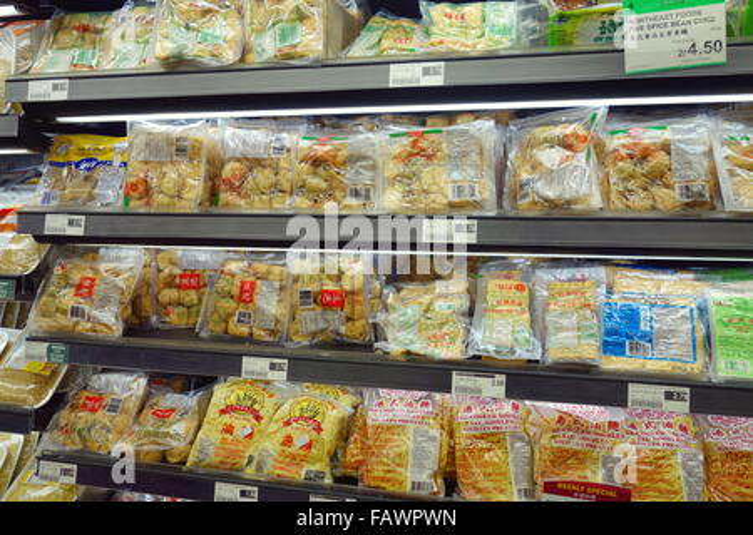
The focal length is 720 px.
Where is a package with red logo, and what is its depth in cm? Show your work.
Pixel: (89, 293)
Edges: (32, 328), (143, 258)
Span in pixels = √((143 − 32)² + (328 − 258)²) = 131 px
Actual span ≈ 20.5 cm
Distance from the camera = focal length × actual span / span in pixels = 720 × 20.5 / 131 = 112.7 cm
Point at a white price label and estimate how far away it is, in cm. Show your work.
Pixel: (658, 397)
Edges: (628, 393), (688, 400)
Span in pixels = √((688 − 628)² + (400 − 393)²) = 60 px
Actual span ≈ 7.3 cm
Distance from the camera = focal length × actual span / span in pixels = 720 × 7.3 / 60 = 87.6 cm
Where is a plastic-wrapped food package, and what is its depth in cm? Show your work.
Pixel: (440, 169)
Edges: (385, 179), (496, 159)
Span in pixels = √((496 − 385)² + (179 − 159)²) = 113 px
Actual span ≈ 15.5 cm
Distance from the camera = focal length × actual span / span in pixels = 720 × 15.5 / 113 = 98.8 cm
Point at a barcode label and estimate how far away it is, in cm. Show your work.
Pixel: (417, 74)
Edges: (390, 76), (444, 72)
Span in pixels = √((444 − 390)² + (76 − 72)²) = 54 px
Actual span ≈ 6.8 cm
Distance from the camera = focal length × actual span / span in pixels = 720 × 6.8 / 54 = 90.7 cm
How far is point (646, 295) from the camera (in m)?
0.963
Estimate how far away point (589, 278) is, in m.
0.987
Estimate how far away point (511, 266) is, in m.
1.044
